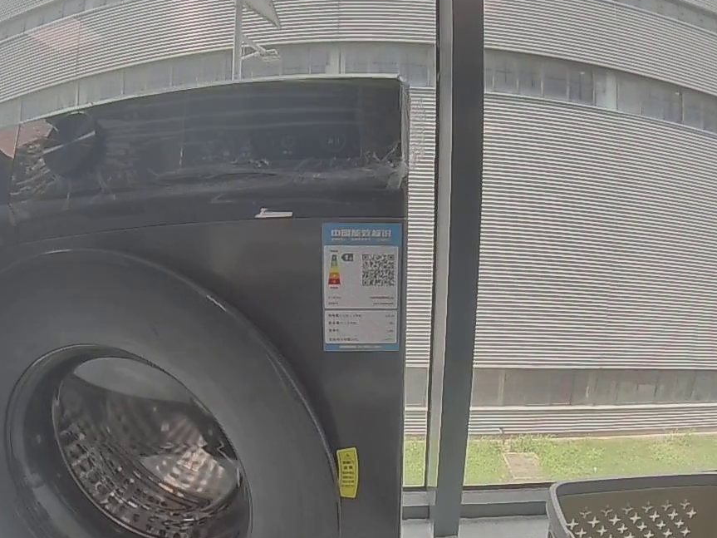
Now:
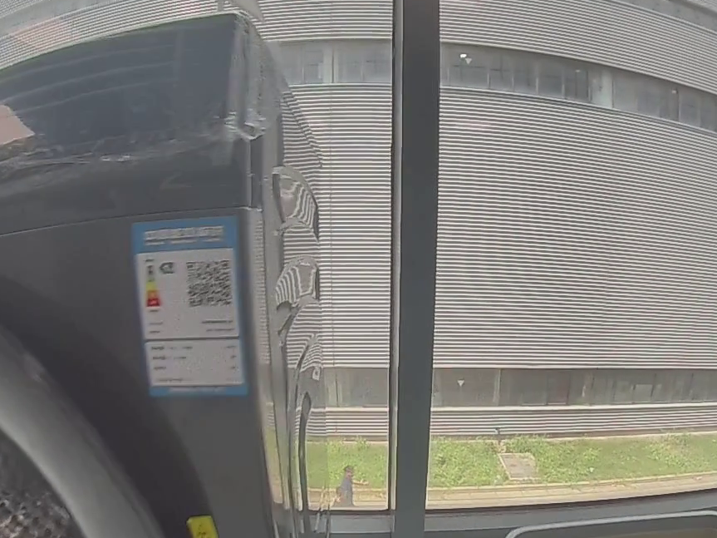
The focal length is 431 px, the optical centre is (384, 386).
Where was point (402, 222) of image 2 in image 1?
[447, 224]
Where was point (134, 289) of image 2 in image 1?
[319, 271]
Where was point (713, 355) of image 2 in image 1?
[713, 348]
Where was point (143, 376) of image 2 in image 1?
[319, 336]
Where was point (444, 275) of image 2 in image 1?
[478, 275]
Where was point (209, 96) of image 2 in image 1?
[386, 138]
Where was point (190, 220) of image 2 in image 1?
[367, 225]
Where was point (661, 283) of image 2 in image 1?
[667, 283]
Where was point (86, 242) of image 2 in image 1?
[281, 234]
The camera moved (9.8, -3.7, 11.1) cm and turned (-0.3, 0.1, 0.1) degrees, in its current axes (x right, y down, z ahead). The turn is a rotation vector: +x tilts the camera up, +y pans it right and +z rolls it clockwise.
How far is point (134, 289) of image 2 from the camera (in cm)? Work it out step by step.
In image 1: (319, 271)
Lens distortion: too large to triangulate
Depth by eye ≈ 23.8 cm
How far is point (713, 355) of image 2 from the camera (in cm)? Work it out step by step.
In image 1: (713, 348)
Lens distortion: too large to triangulate
Depth by eye ≈ 97.9 cm
